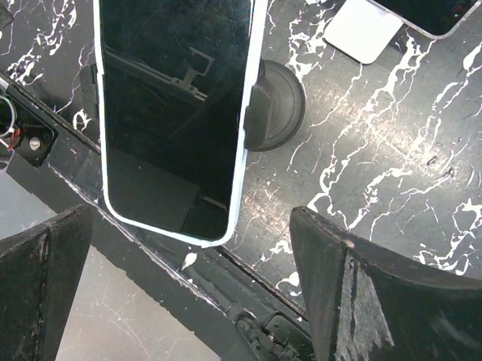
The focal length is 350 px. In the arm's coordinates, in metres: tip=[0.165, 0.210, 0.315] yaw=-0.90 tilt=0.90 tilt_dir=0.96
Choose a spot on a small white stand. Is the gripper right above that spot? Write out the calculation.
Small white stand: at (362, 27)
Where the gripper would land: (209, 205)
Gap right in the image ≈ 0.091 m
Gap up in the image ≈ 0.171 m
Image right, in the arm's axes = (cos(yaw), sin(yaw)) = (cos(-0.90), sin(-0.90)) = (0.622, -0.783)
Image up, in the arm's axes = (-sin(yaw), cos(yaw)) = (0.783, 0.622)
Move = gap right × image right + gap up × image up = 0.091 × (0.622, -0.783) + 0.171 × (0.783, 0.622) = (0.190, 0.035) m
Target = tip + move = (0.165, 0.210) + (0.190, 0.035) = (0.355, 0.245) m
Length of the move = √(0.190² + 0.035²) = 0.193 m
Lined up (within 0.02 m)? 0.193 ≥ 0.02, so no
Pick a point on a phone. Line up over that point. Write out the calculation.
Phone: at (179, 21)
Where the gripper would land: (209, 205)
Gap right in the image ≈ -0.002 m
Gap up in the image ≈ 0.079 m
Image right, in the arm's axes = (cos(yaw), sin(yaw)) = (cos(-0.90), sin(-0.90)) = (0.622, -0.783)
Image up, in the arm's axes = (-sin(yaw), cos(yaw)) = (0.783, 0.622)
Move = gap right × image right + gap up × image up = -0.002 × (0.622, -0.783) + 0.079 × (0.783, 0.622) = (0.061, 0.051) m
Target = tip + move = (0.165, 0.210) + (0.061, 0.051) = (0.226, 0.261) m
Length of the move = √(0.061² + 0.051²) = 0.080 m
Lined up before the move (within 0.02 m)? 0.080 ≥ 0.02, so no
